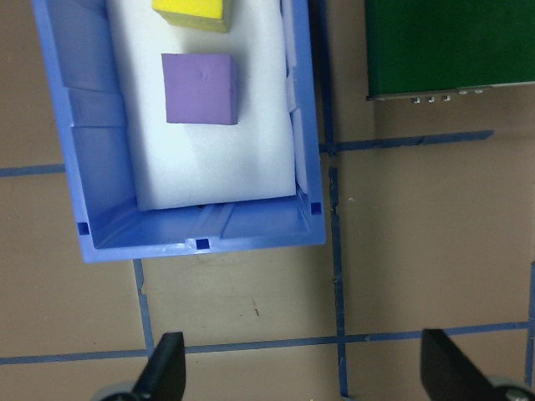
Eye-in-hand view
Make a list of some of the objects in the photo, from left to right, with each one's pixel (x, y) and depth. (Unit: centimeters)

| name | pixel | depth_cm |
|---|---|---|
| blue plastic bin | [76, 42] | 32.2 |
| purple cube | [200, 88] | 34.0 |
| white foam sheet | [253, 159] | 40.9 |

